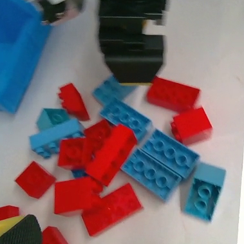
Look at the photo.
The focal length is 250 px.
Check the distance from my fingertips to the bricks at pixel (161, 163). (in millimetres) 196
